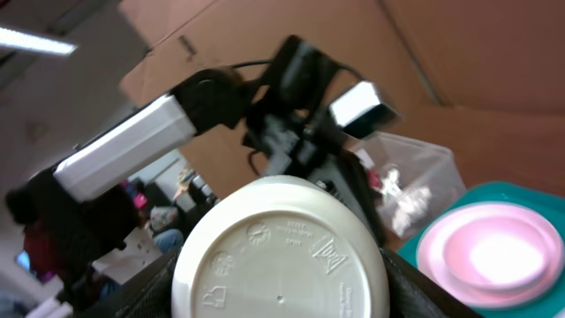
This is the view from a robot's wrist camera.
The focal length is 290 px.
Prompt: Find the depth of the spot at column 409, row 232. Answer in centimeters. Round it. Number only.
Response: 62

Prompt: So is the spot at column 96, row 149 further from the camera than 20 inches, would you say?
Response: No

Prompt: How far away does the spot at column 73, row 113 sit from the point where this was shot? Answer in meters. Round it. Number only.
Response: 3.60

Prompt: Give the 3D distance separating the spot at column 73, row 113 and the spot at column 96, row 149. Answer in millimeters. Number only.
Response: 4090

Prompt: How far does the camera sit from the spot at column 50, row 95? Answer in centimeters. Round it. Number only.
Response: 354

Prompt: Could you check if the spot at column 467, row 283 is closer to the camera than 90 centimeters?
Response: Yes

